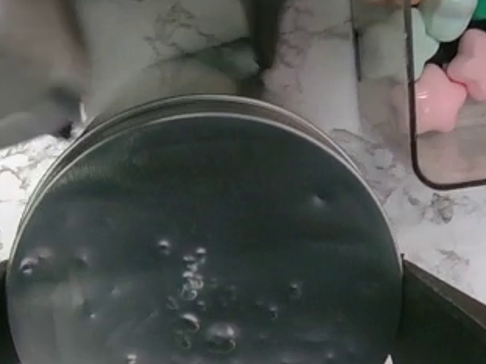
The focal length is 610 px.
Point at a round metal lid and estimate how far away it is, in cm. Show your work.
Pixel: (206, 269)
Endpoints: (8, 283), (401, 283)
Apparent span = 401 - 8 = 393 px
Physical span ≈ 8.2 cm
Distance = focal length · physical span / apparent span = 610 · 8.2 / 393 = 12.7 cm
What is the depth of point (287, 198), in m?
0.122
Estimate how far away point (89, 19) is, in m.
0.206
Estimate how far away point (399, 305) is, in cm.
13.1
